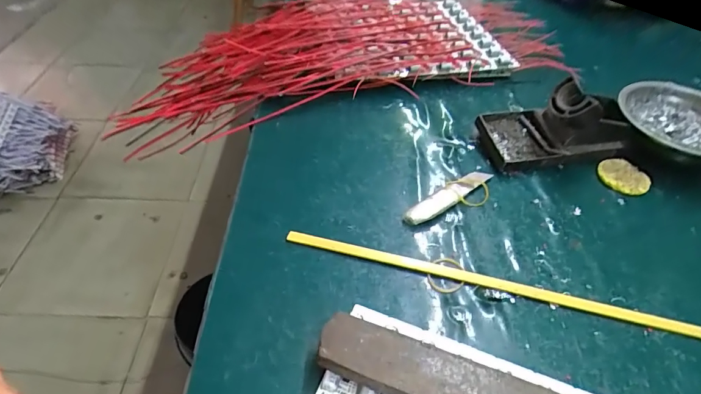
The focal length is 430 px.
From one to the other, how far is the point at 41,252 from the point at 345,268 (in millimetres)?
1291

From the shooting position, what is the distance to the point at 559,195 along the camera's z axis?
408 millimetres

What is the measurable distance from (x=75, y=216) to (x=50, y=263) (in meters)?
0.168

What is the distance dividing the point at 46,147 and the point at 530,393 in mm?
1579

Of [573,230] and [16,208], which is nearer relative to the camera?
[573,230]

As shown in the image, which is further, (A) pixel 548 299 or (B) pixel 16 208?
(B) pixel 16 208

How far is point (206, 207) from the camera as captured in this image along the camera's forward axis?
3.915 feet

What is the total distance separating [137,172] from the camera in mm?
1397

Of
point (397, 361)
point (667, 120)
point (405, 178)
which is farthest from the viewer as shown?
point (667, 120)

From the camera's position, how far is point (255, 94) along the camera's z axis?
19.09 inches

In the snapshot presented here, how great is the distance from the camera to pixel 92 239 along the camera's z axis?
1.283m

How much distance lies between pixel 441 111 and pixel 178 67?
367 mm

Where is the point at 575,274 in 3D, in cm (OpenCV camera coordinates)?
(18.1, 6.2, 34.3)

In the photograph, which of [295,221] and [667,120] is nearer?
[295,221]

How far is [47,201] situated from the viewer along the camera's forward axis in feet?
4.401

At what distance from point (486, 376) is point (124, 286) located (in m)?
1.142

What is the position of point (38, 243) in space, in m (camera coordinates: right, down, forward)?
(-0.930, 0.137, 1.271)

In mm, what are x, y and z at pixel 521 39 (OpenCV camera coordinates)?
(243, -223, 604)

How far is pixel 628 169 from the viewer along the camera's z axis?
42.9 centimetres

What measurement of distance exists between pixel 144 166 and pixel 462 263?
4.325 feet

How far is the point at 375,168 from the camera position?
41.5 cm

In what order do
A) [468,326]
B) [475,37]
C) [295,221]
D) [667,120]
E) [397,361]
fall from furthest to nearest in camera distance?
[475,37]
[667,120]
[295,221]
[468,326]
[397,361]

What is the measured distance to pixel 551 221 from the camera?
15.01 inches
